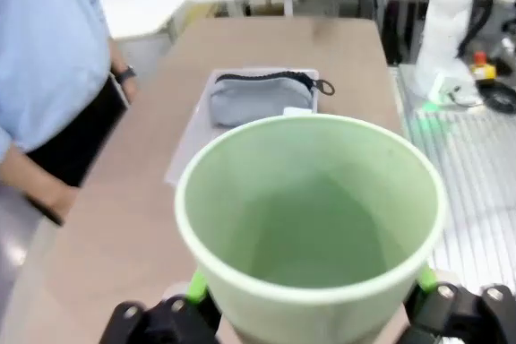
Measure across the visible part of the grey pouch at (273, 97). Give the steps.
Physical size ≈ 19.2 cm
Edges: (210, 101), (314, 95)
Size in pixels = √((314 - 210)² + (101 - 95)²) = 104 px
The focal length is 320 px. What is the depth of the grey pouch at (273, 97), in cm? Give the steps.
Distance from the camera = focal length × physical size / size in pixels = 320 × 19.2 / 104 = 59.1 cm
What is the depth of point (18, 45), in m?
0.409
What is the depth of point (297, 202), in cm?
15.1
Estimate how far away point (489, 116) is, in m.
0.812
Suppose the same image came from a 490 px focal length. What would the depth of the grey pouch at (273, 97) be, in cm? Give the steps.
Distance from the camera = focal length × physical size / size in pixels = 490 × 19.2 / 104 = 90.5 cm
